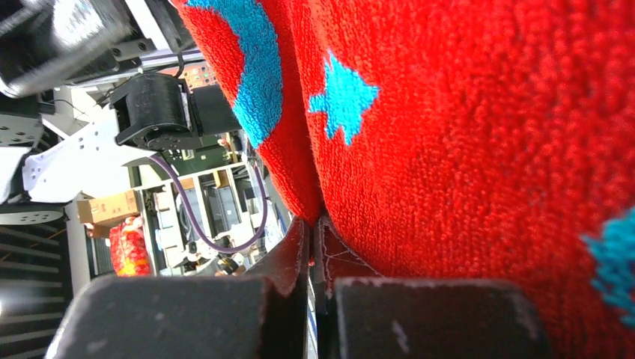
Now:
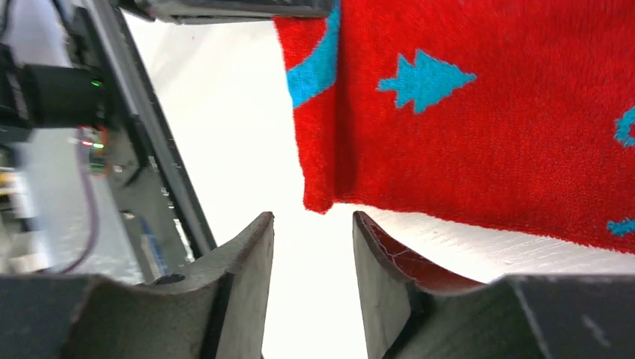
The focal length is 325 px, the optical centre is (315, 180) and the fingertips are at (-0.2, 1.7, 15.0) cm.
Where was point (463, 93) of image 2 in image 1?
[374, 116]
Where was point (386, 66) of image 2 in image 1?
[313, 78]
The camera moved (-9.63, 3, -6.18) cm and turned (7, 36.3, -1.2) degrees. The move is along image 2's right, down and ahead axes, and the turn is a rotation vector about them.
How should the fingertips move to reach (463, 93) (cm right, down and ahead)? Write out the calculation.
In image 1: (374, 116)
Lens distortion: small
Without the rotation = (374, 116) rotated by (-7, -36.3, 1.2) degrees = (158, 153)
Parallax in x = 158 − 463 = -305 px
Pixels from centre = 158 − 315 = -157 px
Depth = (focal length × move right − pixels from centre × move ahead) / parallax = (325 × (-9.63) − (-157) × (-6.18)) / (-305) = (-3129.75 − 970.26) / (-305) = -4100.01 / (-305) = 13.4 cm
Right of the camera = (x − centre x) × depth / focal length = (463 − 315) × 13.4 / 325 = 6.1 cm
Down from the camera = (y − centre y) × depth / focal length = (93 − 180) × 13.4 / 325 = -3.6 cm
From the fingertips = (right, down, depth) − fingertips = (6.1, -3.6, 13.4) − (-0.2, 1.7, 15.0) = (6.3, -5.3, -1.6) cm
If I closed now, would that point be between the fingertips? no
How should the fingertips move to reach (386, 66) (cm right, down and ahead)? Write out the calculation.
In image 1: (313, 78)
Lens distortion: small
Without the rotation = (313, 78) rotated by (-7, -36.3, 1.2) degrees = (80, 100)
Parallax in x = 80 − 386 = -306 px
Pixels from centre = 80 − 315 = -235 px
Depth = (focal length × move right − pixels from centre × move ahead) / parallax = (325 × (-9.63) − (-235) × (-6.18)) / (-306) = (-3129.75 − 1452.3) / (-306) = -4582.05 / (-306) = 15.0 cm
Right of the camera = (x − centre x) × depth / focal length = (386 − 315) × 15.0 / 325 = 3.3 cm
Down from the camera = (y − centre y) × depth / focal length = (66 − 180) × 15.0 / 325 = -5.3 cm
From the fingertips = (right, down, depth) − fingertips = (3.3, -5.3, 15.0) − (-0.2, 1.7, 15.0) = (3.5, -7.0, 0.0) cm
If I closed now, would that point be between the fingertips? no
